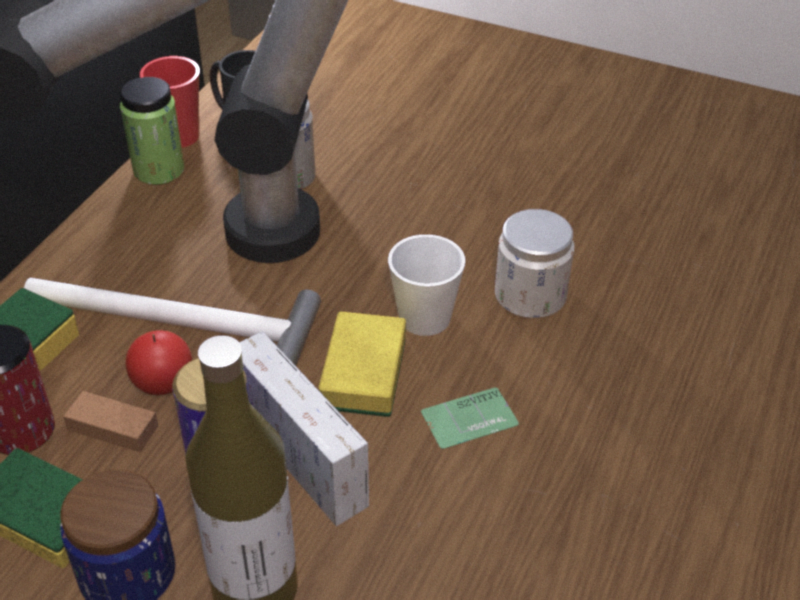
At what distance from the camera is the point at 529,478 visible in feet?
3.584

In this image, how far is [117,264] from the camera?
130.9cm

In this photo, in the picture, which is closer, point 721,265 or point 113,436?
point 113,436

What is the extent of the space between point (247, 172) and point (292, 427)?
0.330 meters

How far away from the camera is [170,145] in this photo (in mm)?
1381

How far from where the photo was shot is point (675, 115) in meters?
1.533

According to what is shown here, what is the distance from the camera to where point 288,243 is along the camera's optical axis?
129.3 cm

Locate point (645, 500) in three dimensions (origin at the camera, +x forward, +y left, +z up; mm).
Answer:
(1075, -232, -190)

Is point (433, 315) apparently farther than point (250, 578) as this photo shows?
Yes

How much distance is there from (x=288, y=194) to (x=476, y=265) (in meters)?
0.231

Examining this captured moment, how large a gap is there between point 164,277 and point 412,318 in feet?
0.975

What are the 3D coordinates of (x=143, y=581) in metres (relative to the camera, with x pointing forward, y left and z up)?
(0.959, 0.217, -0.238)

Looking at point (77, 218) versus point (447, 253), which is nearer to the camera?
point (447, 253)

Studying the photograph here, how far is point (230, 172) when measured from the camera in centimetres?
143.6

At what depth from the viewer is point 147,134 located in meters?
1.356

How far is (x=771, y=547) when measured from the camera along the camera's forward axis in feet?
3.405

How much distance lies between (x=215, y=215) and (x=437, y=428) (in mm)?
422
